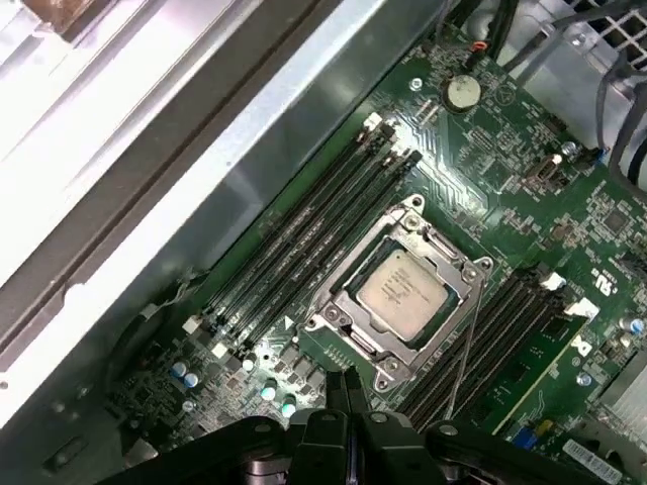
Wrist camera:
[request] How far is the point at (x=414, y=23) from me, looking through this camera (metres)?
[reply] 0.205
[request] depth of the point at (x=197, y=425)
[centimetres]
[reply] 22.9
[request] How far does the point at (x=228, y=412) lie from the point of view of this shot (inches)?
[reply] 9.1
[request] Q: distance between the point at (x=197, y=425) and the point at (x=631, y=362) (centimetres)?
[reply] 26.3
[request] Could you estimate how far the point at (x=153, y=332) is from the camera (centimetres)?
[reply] 22.7
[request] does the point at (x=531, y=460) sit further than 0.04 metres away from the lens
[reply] Yes
